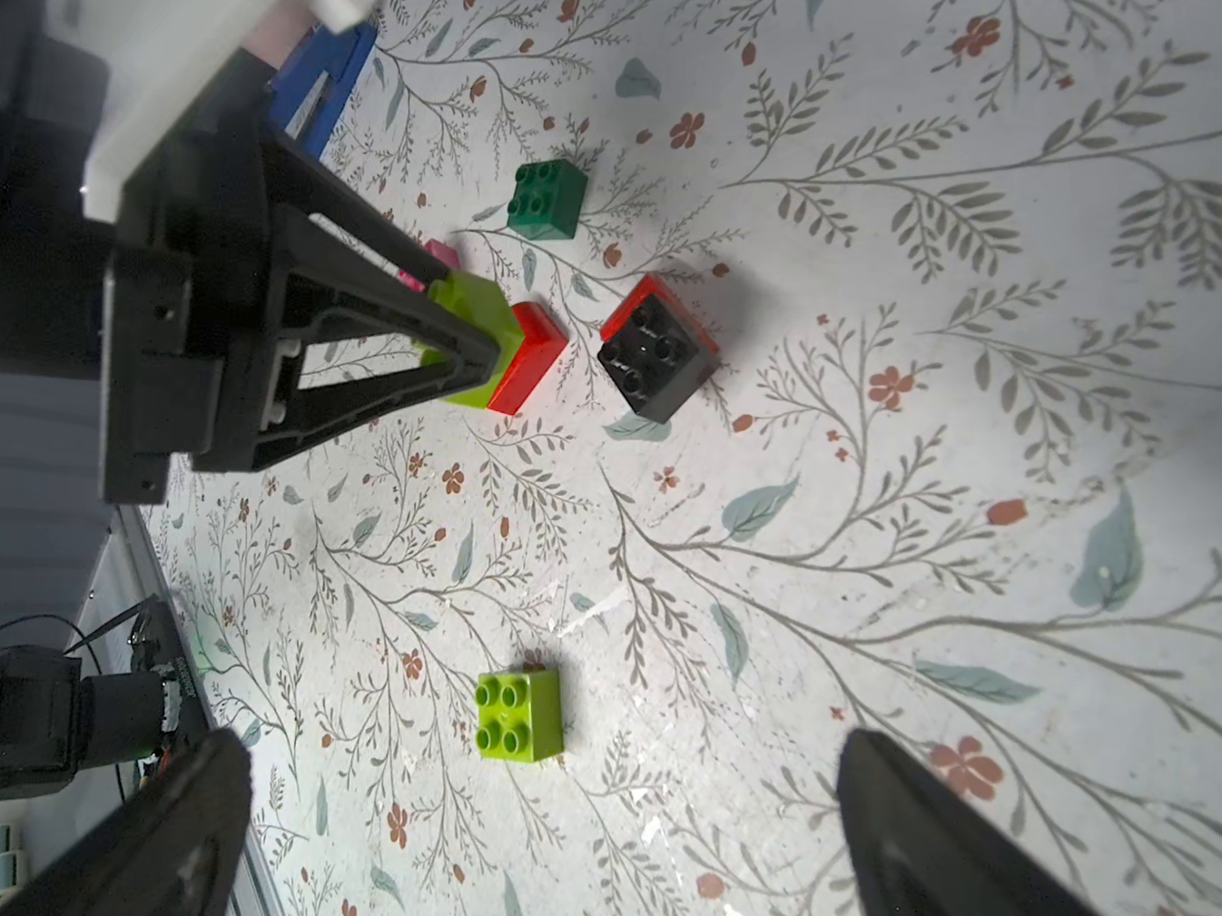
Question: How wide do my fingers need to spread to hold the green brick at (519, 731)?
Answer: approx. 3.6 cm

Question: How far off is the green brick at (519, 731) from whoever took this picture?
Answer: approx. 25.2 cm

